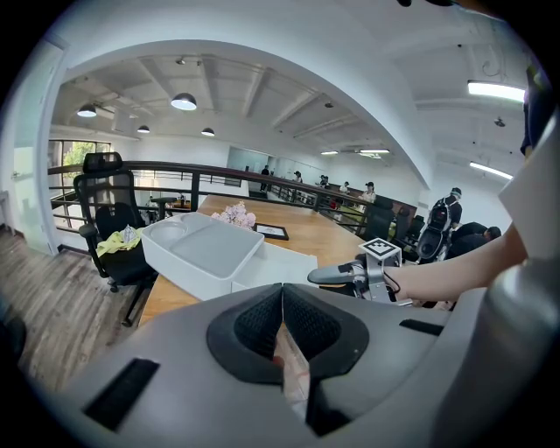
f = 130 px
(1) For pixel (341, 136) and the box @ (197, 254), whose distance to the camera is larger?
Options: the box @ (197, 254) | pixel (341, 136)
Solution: pixel (341, 136)
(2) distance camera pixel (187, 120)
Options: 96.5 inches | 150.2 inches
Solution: 150.2 inches
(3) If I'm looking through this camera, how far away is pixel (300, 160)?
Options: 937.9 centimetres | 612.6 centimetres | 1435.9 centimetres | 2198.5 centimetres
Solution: 612.6 centimetres
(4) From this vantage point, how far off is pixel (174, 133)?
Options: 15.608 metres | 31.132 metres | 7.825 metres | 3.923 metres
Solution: 3.923 metres
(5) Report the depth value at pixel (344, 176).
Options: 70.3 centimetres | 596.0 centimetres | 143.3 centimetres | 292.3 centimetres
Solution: 596.0 centimetres
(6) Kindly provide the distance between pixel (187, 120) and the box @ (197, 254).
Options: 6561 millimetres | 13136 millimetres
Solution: 6561 millimetres
